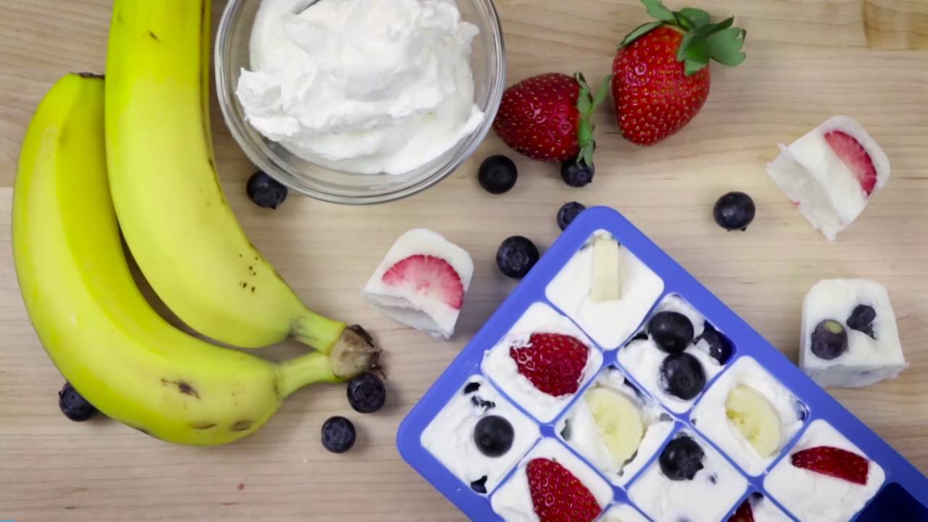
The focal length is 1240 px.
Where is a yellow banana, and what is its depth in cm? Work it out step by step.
Position in the image: (113, 303)
Endpoints: (22, 152), (238, 436)
Size in pixels = sqrt((238 - 22)**2 + (436 - 152)**2) = 357 px
Actual size ~ 11.8 cm
Distance from the camera = focal length * actual size / size in pixels = 1240 * 11.8 / 357 = 41.0 cm
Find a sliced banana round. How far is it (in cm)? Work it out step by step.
Position in the image: (616, 423)
Endpoints: (602, 387), (630, 457)
Size in pixels = sqrt((630 - 602)**2 + (457 - 387)**2) = 75 px
Actual size ~ 2.5 cm
Distance from the camera = focal length * actual size / size in pixels = 1240 * 2.5 / 75 = 41.3 cm
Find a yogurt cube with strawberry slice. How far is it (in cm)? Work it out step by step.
Position in the image: (831, 172)
Endpoints: (797, 205), (870, 136)
Size in pixels = sqrt((870 - 797)**2 + (205 - 136)**2) = 100 px
Actual size ~ 3.6 cm
Distance from the camera = focal length * actual size / size in pixels = 1240 * 3.6 / 100 = 44.6 cm
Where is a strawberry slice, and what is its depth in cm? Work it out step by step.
Position in the image: (427, 278)
Endpoints: (390, 267), (463, 291)
Size in pixels = sqrt((463 - 390)**2 + (291 - 267)**2) = 77 px
Actual size ~ 2.7 cm
Distance from the camera = focal length * actual size / size in pixels = 1240 * 2.7 / 77 = 43.5 cm
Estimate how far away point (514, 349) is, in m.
0.41
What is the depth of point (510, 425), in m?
0.42
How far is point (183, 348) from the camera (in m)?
0.42
